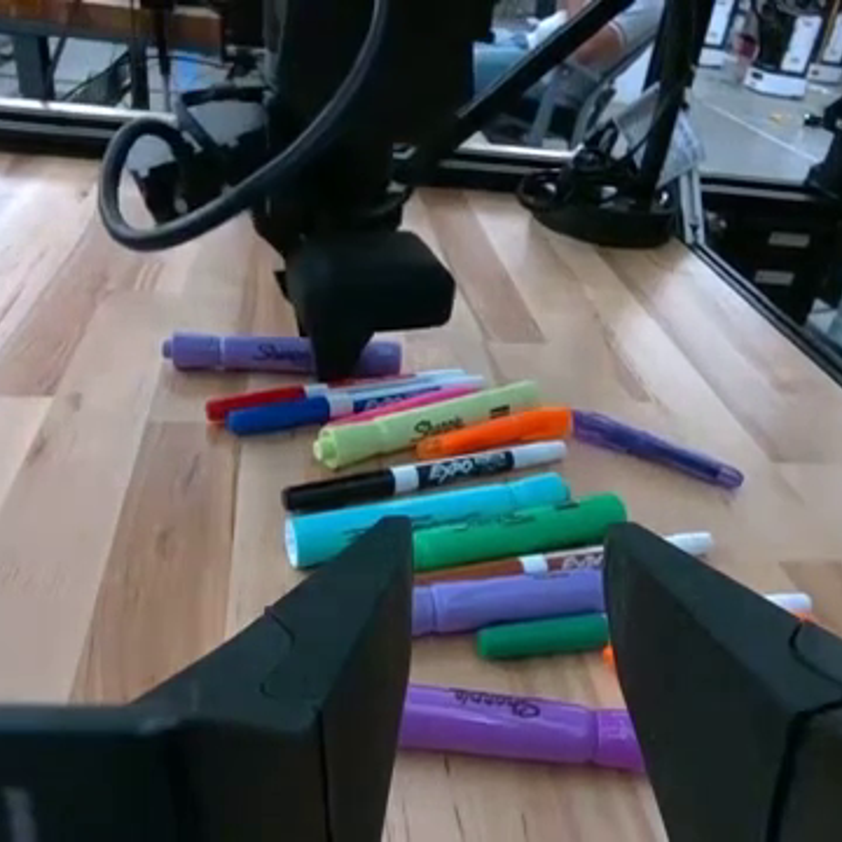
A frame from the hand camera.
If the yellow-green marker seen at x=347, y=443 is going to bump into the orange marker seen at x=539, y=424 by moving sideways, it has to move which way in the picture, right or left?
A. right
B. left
A
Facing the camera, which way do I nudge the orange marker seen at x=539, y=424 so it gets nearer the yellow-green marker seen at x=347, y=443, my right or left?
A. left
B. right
B
